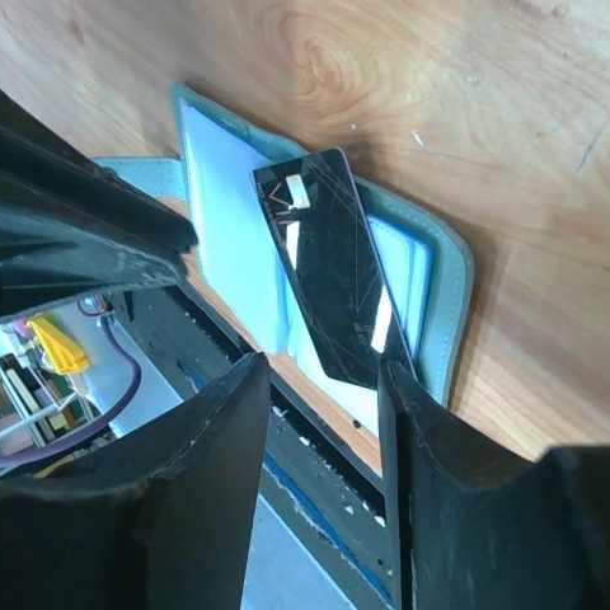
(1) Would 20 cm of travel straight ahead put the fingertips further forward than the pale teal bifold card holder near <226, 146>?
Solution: Yes
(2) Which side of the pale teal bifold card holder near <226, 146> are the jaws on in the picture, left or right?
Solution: Right
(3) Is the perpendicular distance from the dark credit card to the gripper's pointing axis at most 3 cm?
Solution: Yes
